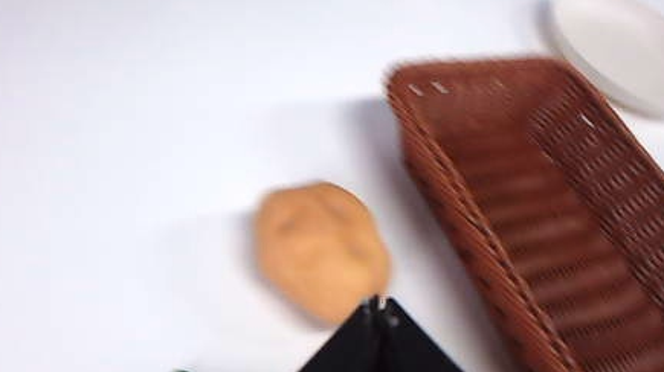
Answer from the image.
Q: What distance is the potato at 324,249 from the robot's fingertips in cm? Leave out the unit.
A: 22.7
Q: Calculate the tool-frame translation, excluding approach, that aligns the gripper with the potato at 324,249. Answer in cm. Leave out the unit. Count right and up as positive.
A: [-2.9, -8.6]
